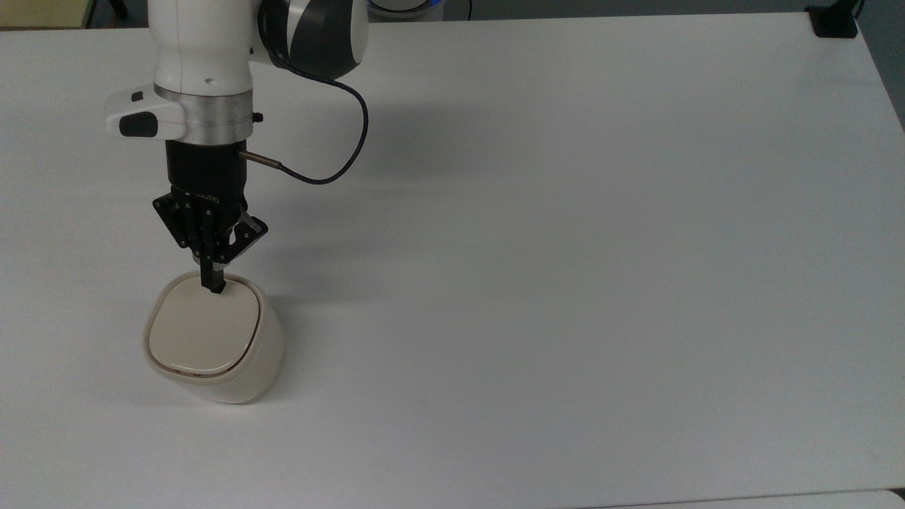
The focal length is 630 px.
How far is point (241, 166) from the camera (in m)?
0.626
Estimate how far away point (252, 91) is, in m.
0.597
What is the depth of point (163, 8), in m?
0.521
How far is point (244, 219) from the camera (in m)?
0.642
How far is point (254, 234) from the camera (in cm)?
64.4
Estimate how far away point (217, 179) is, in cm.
60.7
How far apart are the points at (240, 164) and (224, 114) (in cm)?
6.3
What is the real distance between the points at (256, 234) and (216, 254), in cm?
6.1
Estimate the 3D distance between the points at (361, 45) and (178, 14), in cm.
17.4
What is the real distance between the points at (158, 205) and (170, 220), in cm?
2.0
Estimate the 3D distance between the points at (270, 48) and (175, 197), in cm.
18.3
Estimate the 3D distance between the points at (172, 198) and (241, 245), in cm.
9.6
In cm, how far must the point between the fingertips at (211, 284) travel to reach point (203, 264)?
3.3
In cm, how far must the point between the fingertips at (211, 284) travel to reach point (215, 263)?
3.9
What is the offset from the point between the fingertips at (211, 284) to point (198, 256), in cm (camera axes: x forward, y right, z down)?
-2.9, -0.3, -3.2
